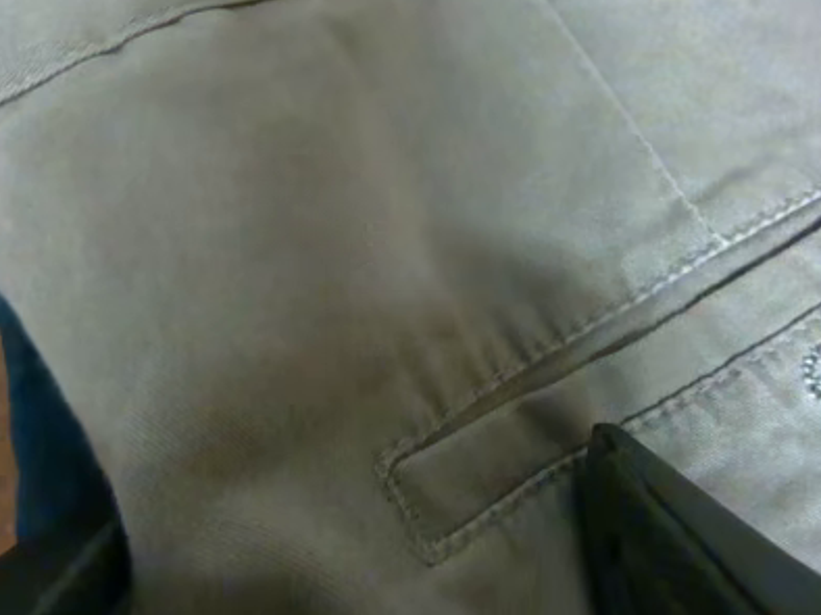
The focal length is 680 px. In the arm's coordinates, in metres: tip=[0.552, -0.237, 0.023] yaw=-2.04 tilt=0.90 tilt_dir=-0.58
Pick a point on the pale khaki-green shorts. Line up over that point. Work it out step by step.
Pale khaki-green shorts: pixel (346, 201)
Where the gripper would land: (382, 489)
Offset right in the picture ≈ -0.009 m
Offset up in the picture ≈ 0.035 m
Picture right, in the arm's axes = (cos(yaw), sin(yaw)) = (cos(-2.04), sin(-2.04)) = (-0.452, -0.892)
Picture up, in the arm's axes = (-sin(yaw), cos(yaw)) = (0.892, -0.452)
Move = offset right × picture right + offset up × picture up = -0.009 × (-0.452, -0.892) + 0.035 × (0.892, -0.452) = (0.035, -0.008) m
New position = tip + move = (0.552, -0.237) + (0.035, -0.008) = (0.587, -0.245) m
Length of the move = √(0.035² + (-0.008)²) = 0.036 m
Already lined up (within 0.02 m)? 0.036 ≥ 0.02, so no
